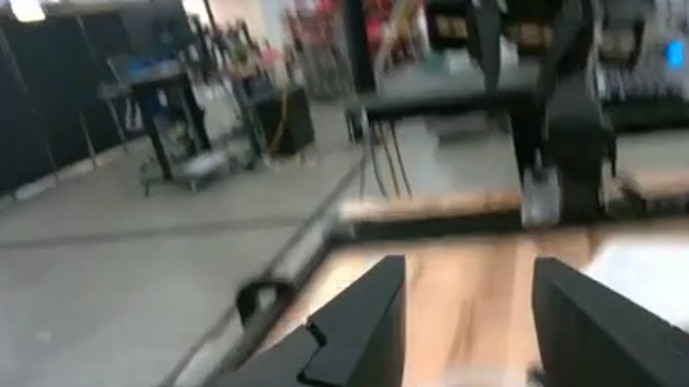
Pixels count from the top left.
Point <87, 10> appears at a camera distance of 4.72 metres.
The additional distance from the camera to point <97, 109>, beyond point <319, 24>, is 0.78 metres.
The scene depth at point <241, 179> is 4.23 metres.
Relative to the camera, point <231, 222> sits at a depth of 3.36 metres.
